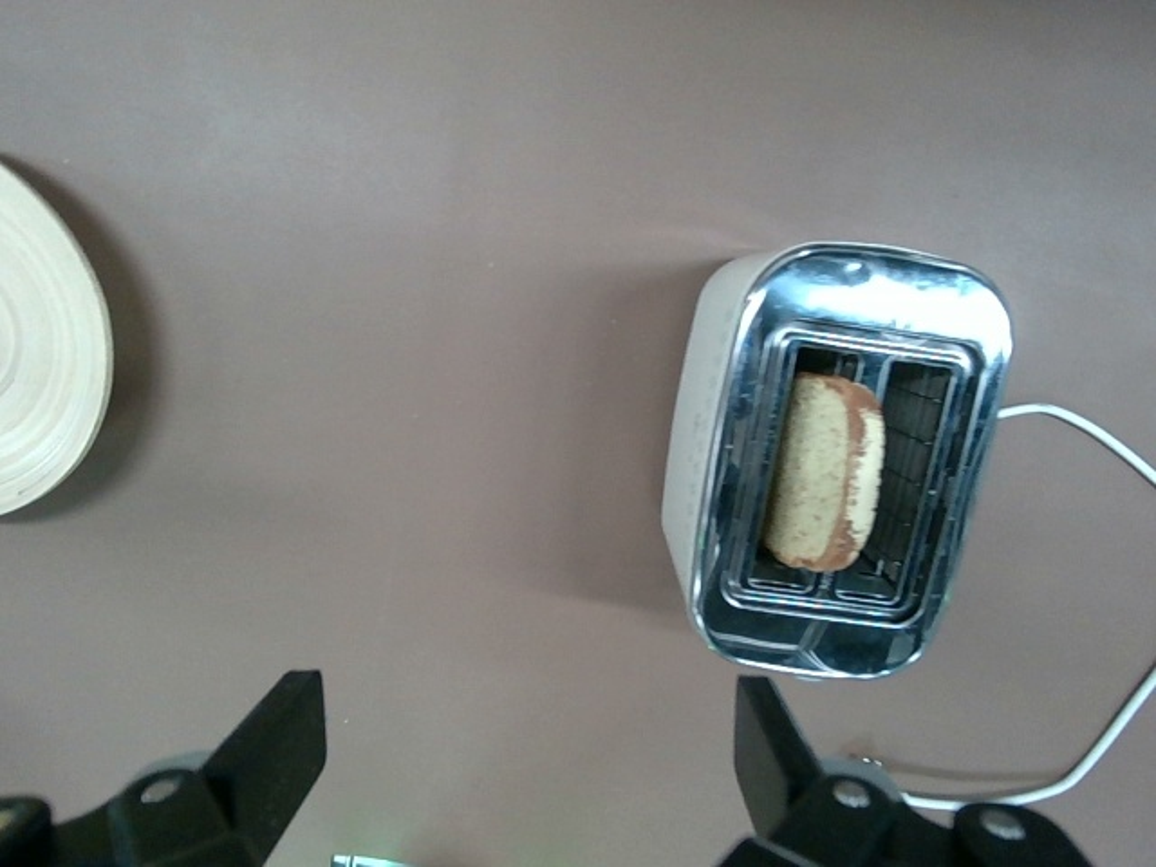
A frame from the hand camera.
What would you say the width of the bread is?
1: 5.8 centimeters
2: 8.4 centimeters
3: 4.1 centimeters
1: 5.8 centimeters
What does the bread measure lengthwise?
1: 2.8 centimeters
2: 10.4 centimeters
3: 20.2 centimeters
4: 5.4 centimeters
2: 10.4 centimeters
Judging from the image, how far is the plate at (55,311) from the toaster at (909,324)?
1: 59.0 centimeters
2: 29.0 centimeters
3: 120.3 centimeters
1: 59.0 centimeters
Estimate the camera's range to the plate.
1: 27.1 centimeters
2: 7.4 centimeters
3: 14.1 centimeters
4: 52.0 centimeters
4: 52.0 centimeters
